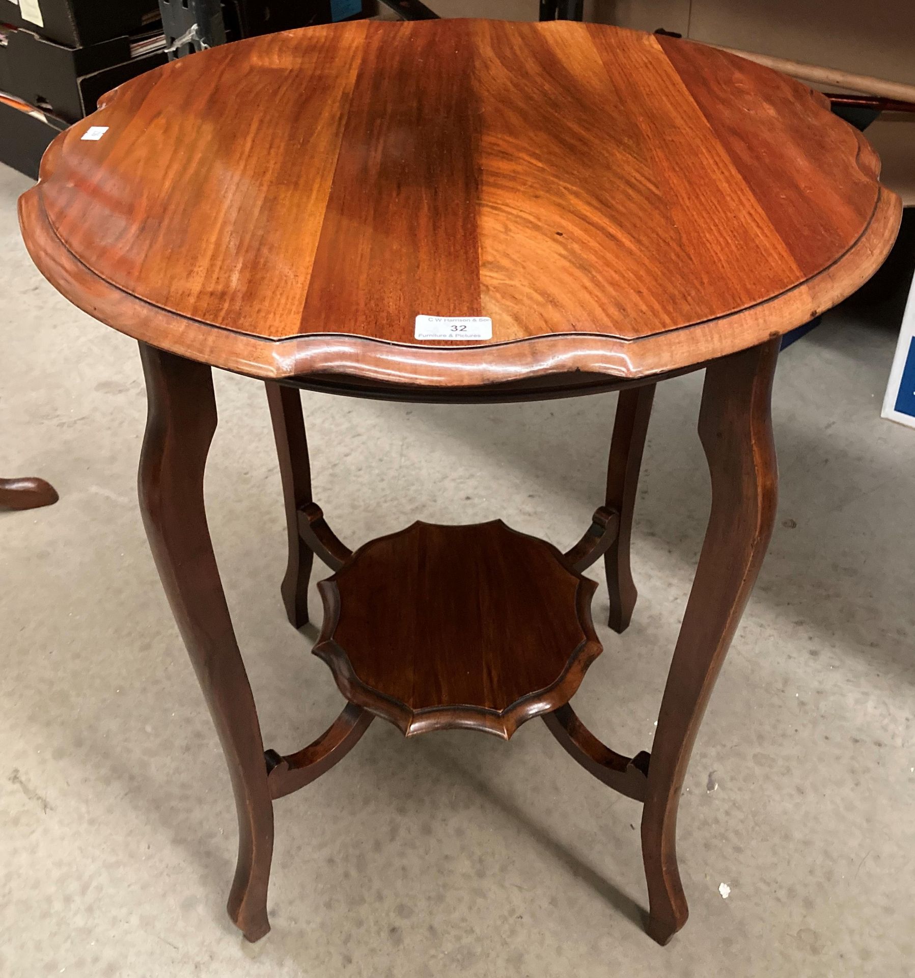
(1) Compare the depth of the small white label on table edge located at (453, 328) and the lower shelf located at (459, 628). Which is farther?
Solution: lower shelf
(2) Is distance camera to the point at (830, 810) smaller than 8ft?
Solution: Yes.
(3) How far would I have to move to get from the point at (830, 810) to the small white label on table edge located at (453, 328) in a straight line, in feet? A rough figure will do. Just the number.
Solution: 3
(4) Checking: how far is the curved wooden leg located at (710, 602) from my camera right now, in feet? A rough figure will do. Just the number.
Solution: 4
